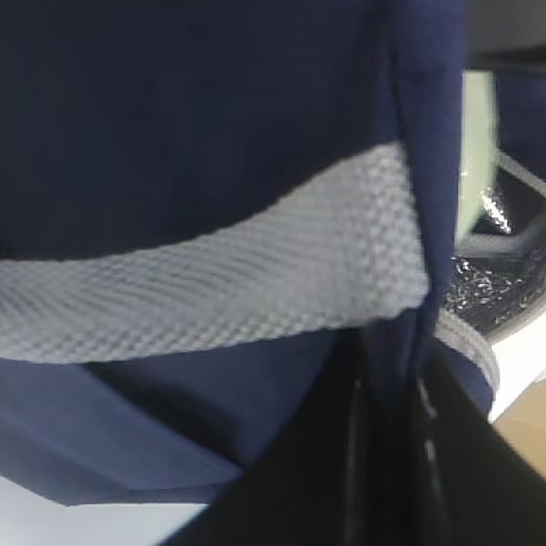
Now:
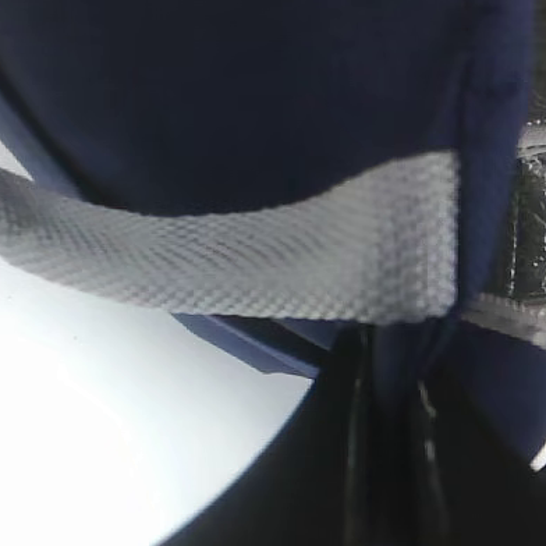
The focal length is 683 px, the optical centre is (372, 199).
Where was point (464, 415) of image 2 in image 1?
on the gripper
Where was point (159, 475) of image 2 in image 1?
out of view
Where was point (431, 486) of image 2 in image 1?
on the gripper
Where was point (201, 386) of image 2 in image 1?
out of view
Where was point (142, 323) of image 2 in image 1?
out of view
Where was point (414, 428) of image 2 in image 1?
on the gripper
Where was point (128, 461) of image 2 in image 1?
out of view
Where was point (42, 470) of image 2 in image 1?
out of view
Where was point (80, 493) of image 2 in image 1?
out of view
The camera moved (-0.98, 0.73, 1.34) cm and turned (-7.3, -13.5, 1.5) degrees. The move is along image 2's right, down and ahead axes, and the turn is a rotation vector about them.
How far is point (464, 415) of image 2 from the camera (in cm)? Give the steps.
Match in image 1: it moves with the camera, so can't triangulate
Depth by eye ≈ 8.8 cm
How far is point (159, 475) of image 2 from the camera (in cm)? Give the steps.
Match in image 1: out of view, so can't triangulate
Depth by eye ≈ 25.7 cm
